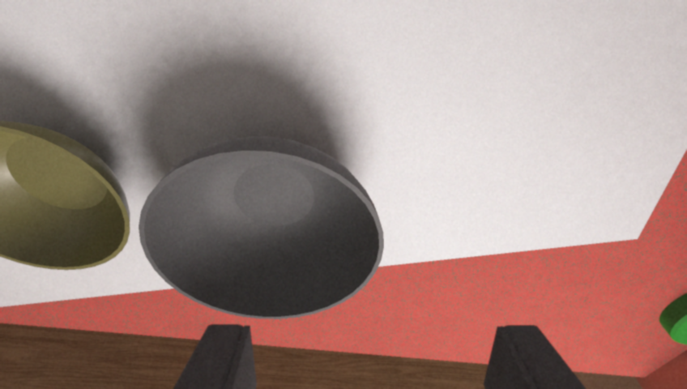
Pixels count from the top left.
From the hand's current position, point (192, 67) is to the left.
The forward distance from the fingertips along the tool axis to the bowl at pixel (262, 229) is 7.2 inches.
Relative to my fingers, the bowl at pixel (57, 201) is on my left.
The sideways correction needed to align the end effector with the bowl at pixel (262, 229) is 2.7 inches to the left.
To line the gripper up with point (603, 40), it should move 5.7 inches to the right and 2.8 inches up.
